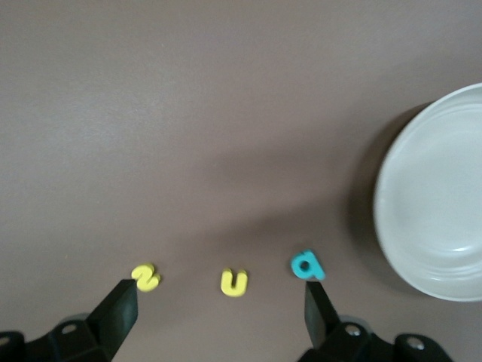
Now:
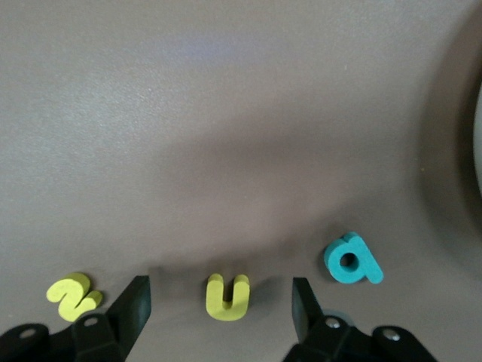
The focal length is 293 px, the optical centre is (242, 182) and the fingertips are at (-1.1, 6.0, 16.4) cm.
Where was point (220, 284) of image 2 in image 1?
[229, 274]
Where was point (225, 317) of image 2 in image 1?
[232, 293]
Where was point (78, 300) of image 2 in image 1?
[148, 278]
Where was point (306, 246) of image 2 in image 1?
[280, 255]
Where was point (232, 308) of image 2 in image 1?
[236, 288]
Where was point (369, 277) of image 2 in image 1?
[316, 275]
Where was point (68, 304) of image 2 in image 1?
[143, 280]
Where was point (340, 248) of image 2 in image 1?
[299, 257]
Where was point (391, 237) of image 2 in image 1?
[330, 253]
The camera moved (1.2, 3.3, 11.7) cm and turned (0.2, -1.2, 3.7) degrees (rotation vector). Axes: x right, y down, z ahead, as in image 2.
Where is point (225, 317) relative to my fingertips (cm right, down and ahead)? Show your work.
Same point in image 1: (232, 293)
Lens distortion: small, but the shift is too small to rely on once the turn is undone
Estimated depth: about 15.7 cm
Right of the camera = (x - centre x) * depth / focal length = (225 - 242) * 15.7 / 293 = -0.9 cm
Down from the camera = (y - centre y) * depth / focal length = (317 - 182) * 15.7 / 293 = 7.2 cm
From the fingertips = (right, down, depth) - fingertips = (-0.9, 7.2, 15.7) - (-1.1, 6.0, 16.4) = (0.2, 1.2, -0.7) cm
Between the fingers? maybe
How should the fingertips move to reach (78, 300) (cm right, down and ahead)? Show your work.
Same point in image 1: (148, 278)
Lens distortion: small
Without the rotation = (148, 278) rotated by (-0.2, 1.2, -3.7) degrees = (161, 284)
Parallax in x = 161 - 78 = 83 px
Pixels from centre = 161 - 242 = -81 px
Depth = (focal length * move right - pixels from centre * move ahead) / parallax = (293 * 1.2 - (-81) * 11.7) / 83 = (351.6 - (-947.7)) / 83 = 1299.3 / 83 = 15.7 cm
Right of the camera = (x - centre x) * depth / focal length = (78 - 242) * 15.7 / 293 = -8.8 cm
Down from the camera = (y - centre y) * depth / focal length = (300 - 182) * 15.7 / 293 = 6.3 cm
From the fingertips = (right, down, depth) - fingertips = (-8.8, 6.3, 15.7) - (-1.1, 6.0, 16.4) = (-7.7, 0.3, -0.7) cm
Between the fingers? no
